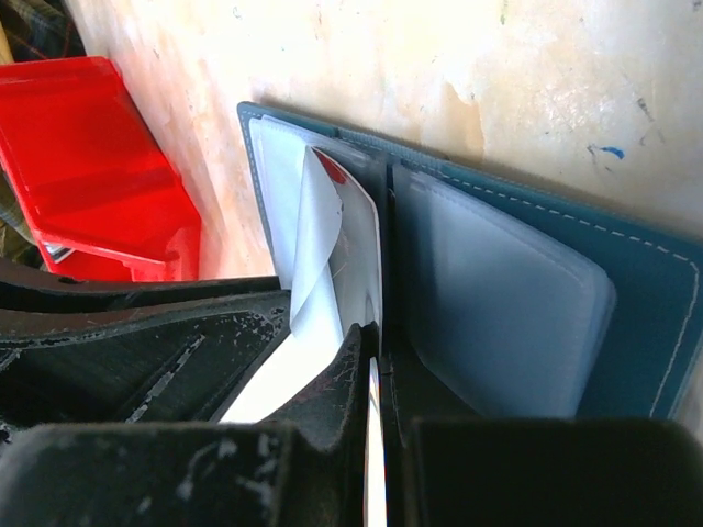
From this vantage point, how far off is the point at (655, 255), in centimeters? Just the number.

7.6

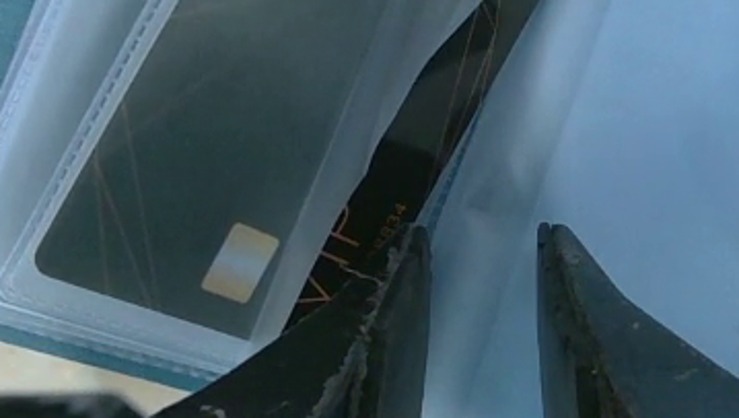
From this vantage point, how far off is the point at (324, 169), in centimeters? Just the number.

13.8

